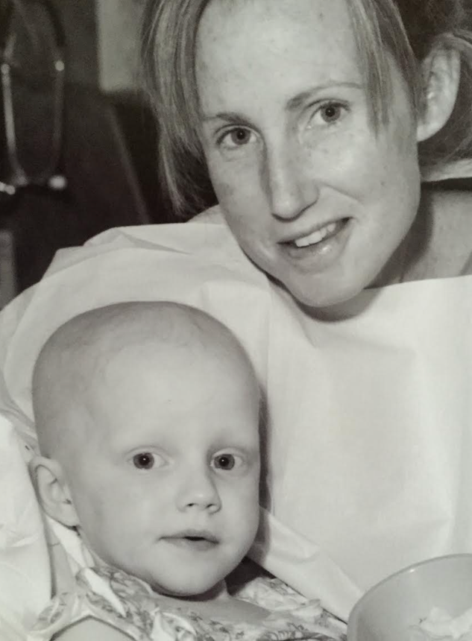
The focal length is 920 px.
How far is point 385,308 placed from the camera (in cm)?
82

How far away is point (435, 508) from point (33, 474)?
322 mm

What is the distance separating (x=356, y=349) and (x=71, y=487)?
0.95ft

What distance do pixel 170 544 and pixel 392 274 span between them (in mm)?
338

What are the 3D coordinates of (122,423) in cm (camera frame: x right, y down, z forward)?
(-8, 7, 65)

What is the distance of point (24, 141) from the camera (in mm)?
1095

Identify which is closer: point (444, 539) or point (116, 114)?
point (444, 539)

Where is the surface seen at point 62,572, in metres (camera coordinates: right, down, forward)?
(-0.13, 0.19, 0.70)

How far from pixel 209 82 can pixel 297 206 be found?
0.41 feet

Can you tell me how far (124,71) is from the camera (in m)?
0.93

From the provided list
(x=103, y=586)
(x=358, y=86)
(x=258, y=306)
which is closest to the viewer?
(x=103, y=586)

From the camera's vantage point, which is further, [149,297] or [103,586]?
[149,297]

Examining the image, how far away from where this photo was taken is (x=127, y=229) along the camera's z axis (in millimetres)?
925

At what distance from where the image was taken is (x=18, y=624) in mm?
641

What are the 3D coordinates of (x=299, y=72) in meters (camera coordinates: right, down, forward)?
(0.05, -0.19, 0.71)

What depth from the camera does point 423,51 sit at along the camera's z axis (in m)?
0.78

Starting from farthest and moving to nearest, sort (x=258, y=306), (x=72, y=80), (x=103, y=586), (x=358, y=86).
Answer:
1. (x=72, y=80)
2. (x=258, y=306)
3. (x=358, y=86)
4. (x=103, y=586)

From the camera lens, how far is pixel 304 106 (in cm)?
73

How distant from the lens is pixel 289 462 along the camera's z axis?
2.69ft

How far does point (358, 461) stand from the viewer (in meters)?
0.79

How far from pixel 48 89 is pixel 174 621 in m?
0.68

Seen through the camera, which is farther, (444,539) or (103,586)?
(444,539)

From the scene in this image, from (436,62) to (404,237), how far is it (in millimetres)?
154
